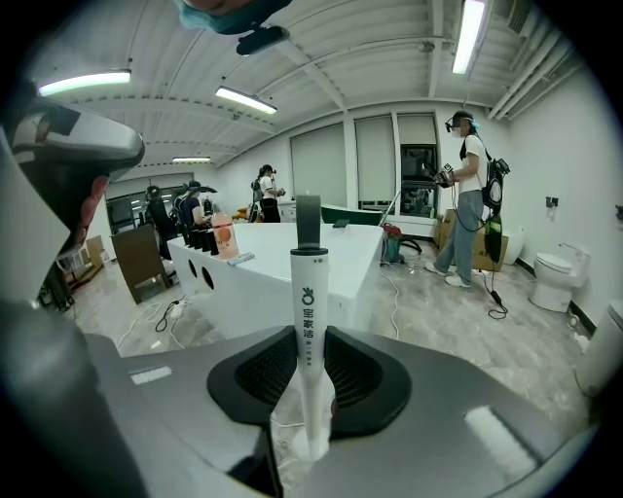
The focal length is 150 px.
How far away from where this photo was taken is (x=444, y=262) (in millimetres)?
1219

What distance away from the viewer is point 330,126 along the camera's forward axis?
268.4 cm

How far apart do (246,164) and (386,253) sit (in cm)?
490.1

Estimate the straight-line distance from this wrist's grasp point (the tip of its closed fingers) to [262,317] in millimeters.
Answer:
324

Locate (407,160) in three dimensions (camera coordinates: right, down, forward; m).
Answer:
(1.823, -1.759, 2.236)

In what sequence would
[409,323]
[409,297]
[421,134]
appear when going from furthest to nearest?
[421,134], [409,297], [409,323]

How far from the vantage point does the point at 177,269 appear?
92.7 centimetres

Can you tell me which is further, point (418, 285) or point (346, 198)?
point (346, 198)

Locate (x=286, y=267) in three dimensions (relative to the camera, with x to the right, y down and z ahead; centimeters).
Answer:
(-5.9, 3.8, 33.7)

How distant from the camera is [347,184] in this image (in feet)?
9.407

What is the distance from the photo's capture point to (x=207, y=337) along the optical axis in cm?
72.0

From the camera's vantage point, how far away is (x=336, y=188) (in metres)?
3.104

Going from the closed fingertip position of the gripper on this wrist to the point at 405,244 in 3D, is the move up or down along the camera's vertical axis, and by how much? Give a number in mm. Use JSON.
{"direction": "up", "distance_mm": 172}

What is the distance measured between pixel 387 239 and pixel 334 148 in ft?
8.450

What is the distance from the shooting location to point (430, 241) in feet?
7.501

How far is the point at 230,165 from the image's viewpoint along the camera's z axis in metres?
4.614

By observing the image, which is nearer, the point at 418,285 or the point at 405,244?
the point at 418,285

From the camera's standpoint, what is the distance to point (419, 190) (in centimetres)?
231.2

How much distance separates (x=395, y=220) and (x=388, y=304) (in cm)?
223.5

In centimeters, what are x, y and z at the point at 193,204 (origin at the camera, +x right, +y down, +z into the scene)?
(-130.5, -51.9, 131.2)

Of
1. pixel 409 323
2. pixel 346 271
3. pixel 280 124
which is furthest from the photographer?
pixel 280 124

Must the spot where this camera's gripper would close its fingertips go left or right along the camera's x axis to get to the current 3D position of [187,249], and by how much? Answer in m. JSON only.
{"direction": "left", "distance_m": 0.598}

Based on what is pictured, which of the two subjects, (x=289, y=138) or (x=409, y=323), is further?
(x=289, y=138)

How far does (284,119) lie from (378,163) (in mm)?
2397

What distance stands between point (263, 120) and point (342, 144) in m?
1.933

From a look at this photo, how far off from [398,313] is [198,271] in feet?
3.858

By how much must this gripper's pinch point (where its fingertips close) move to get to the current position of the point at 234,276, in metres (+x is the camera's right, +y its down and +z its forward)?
(-0.213, 0.018, 0.277)
